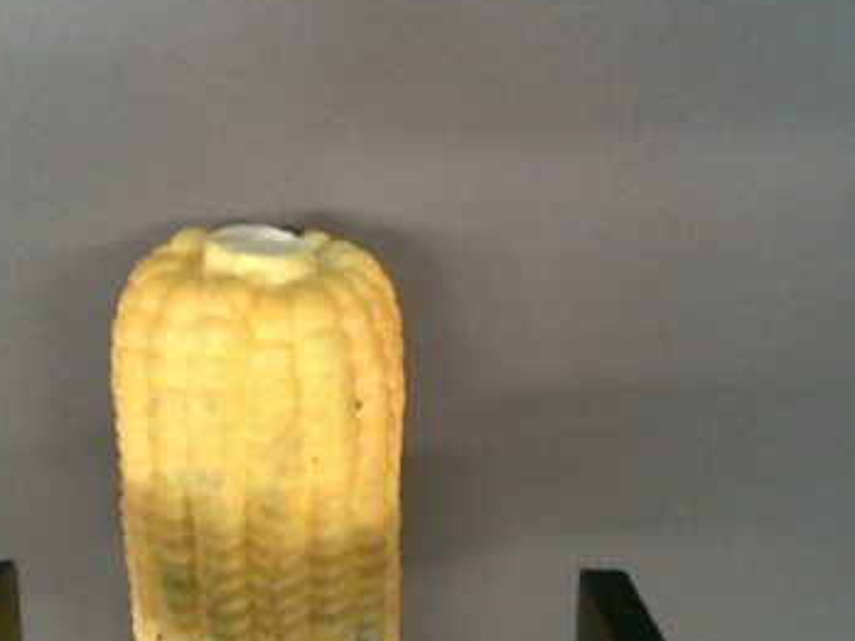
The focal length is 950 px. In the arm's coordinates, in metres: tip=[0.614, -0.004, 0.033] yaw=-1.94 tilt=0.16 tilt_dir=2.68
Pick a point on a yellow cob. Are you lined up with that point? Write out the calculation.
Yellow cob: pixel (256, 337)
Where the gripper would land: (307, 590)
Gap right in the image ≈ -0.005 m
Gap up in the image ≈ 0.051 m
Image right, in the arm's axes = (cos(yaw), sin(yaw)) = (cos(-1.94), sin(-1.94)) = (-0.361, -0.933)
Image up, in the arm's axes = (-sin(yaw), cos(yaw)) = (0.933, -0.361)
Move = gap right × image right + gap up × image up = -0.005 × (-0.361, -0.933) + 0.051 × (0.933, -0.361) = (0.049, -0.014) m
Target = tip + move = (0.614, -0.004) + (0.049, -0.014) = (0.663, -0.018) m
Distance to move = √(0.049² + (-0.014)²) = 0.051 m
Lined up (within 0.02 m)? 0.051 ≥ 0.02, so no
